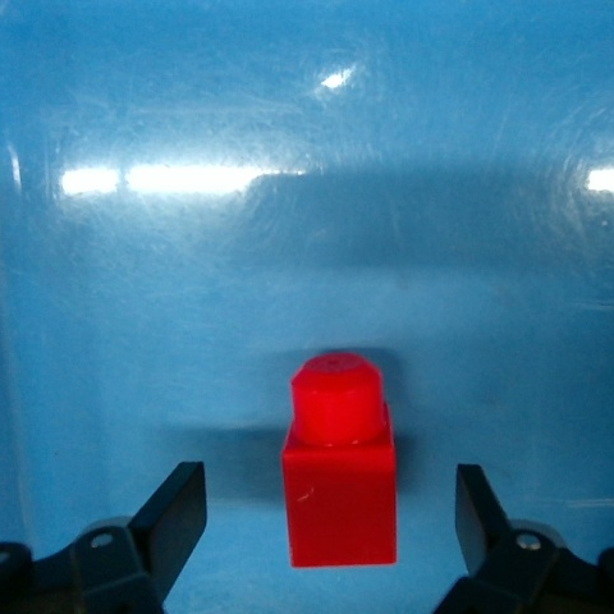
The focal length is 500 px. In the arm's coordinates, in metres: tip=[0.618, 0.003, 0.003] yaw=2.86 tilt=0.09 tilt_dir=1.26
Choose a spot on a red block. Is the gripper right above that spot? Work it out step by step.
Red block: at (338, 481)
Spot straight below the gripper: (329, 499)
Error right in the image ≈ 0.005 m
Error up in the image ≈ 0.020 m
Image right, in the arm's axes = (cos(yaw), sin(yaw)) = (cos(2.86), sin(2.86)) = (-0.961, 0.278)
Image up, in the arm's axes = (-sin(yaw), cos(yaw)) = (-0.278, -0.961)
Move = error right × image right + error up × image up = 0.005 × (-0.961, 0.278) + 0.020 × (-0.278, -0.961) = (-0.010, -0.018) m
Goal = tip + move = (0.618, 0.003) + (-0.010, -0.018) = (0.608, -0.015) m
Length of the move = √((-0.010)² + (-0.018)²) = 0.021 m
Lined up (within 0.02 m)? 0.021 ≥ 0.02, so no
